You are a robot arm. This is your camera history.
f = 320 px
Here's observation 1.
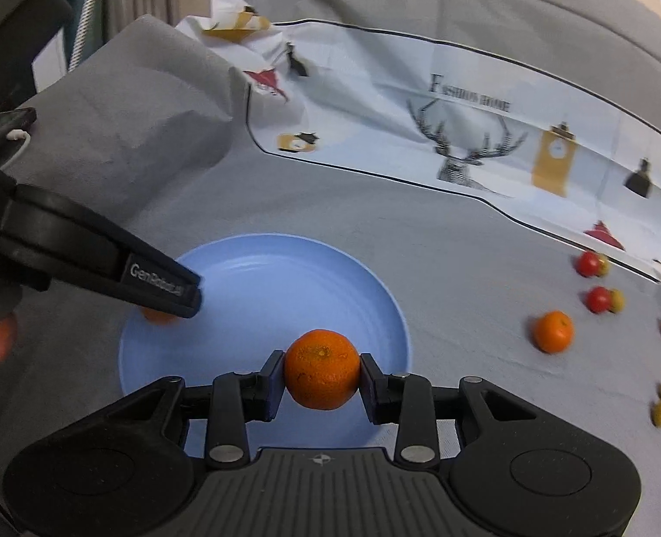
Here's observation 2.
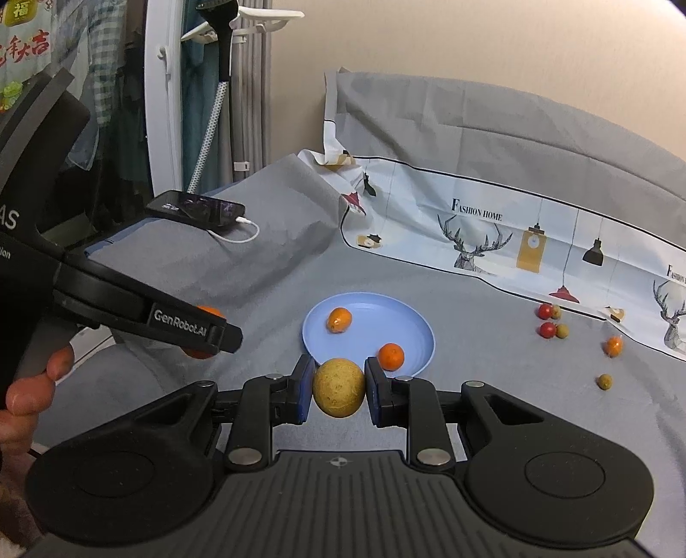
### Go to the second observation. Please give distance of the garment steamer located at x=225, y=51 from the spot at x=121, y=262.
around 66cm

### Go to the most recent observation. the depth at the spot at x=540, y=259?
around 65cm

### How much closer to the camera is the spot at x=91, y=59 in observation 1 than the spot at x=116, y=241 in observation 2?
14cm

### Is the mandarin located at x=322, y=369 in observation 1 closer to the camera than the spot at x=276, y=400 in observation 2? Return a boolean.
false

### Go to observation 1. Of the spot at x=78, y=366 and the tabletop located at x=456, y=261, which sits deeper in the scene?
the tabletop located at x=456, y=261

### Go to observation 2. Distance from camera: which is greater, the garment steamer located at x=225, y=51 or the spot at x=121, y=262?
the garment steamer located at x=225, y=51

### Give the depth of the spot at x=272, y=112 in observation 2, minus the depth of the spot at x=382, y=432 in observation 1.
85cm

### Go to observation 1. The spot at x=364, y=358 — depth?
around 13cm

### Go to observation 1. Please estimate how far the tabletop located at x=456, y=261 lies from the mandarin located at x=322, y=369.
around 22cm

